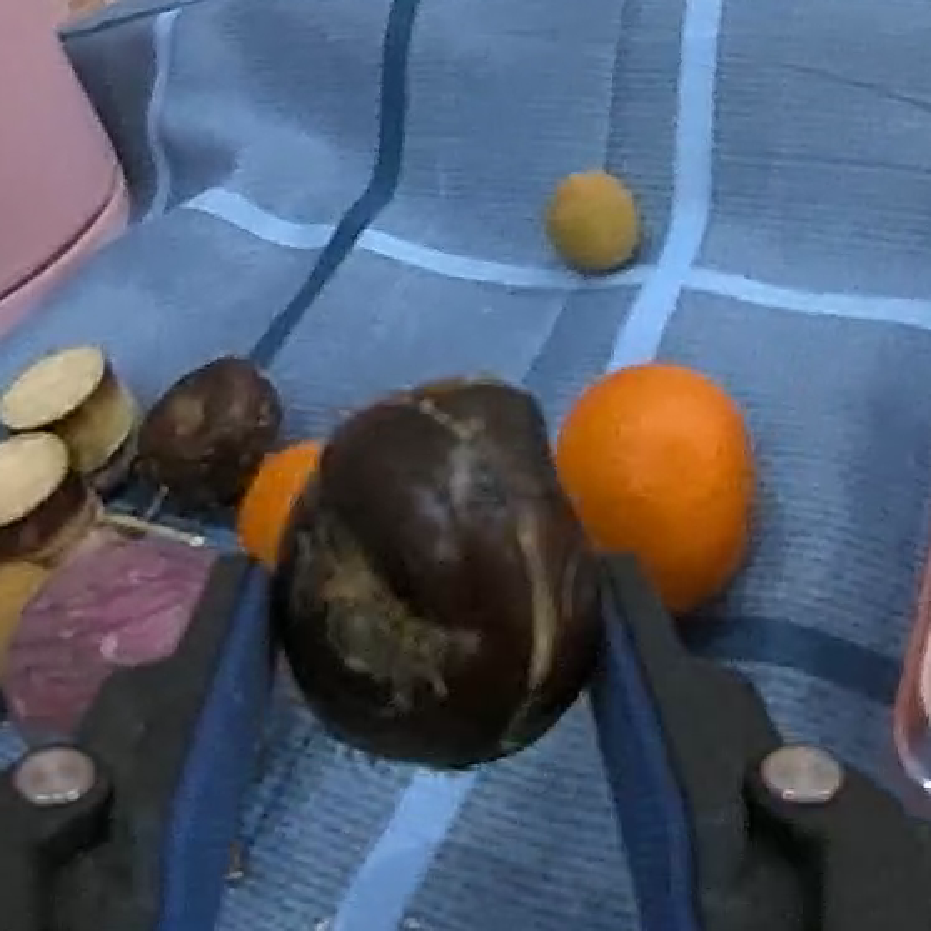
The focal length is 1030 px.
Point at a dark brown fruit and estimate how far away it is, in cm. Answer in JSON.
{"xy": [436, 583], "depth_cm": 10.1}
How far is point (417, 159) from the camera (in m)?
0.333
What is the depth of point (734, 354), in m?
0.238
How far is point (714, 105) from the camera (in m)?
0.282
